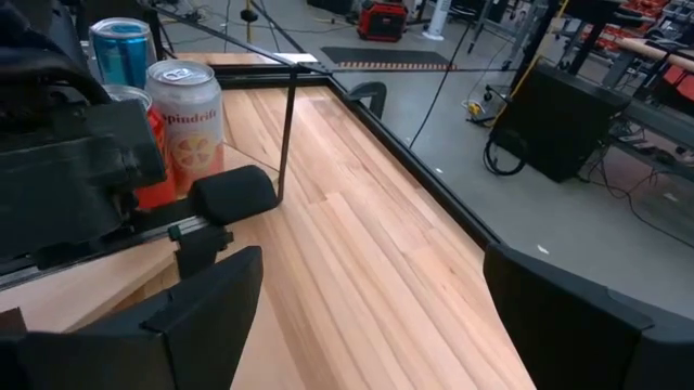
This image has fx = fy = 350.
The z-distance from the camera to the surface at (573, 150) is 214.9 cm.
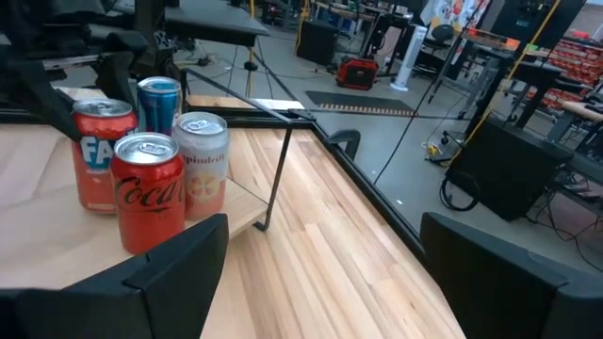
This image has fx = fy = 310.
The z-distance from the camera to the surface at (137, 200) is 27.6 cm.
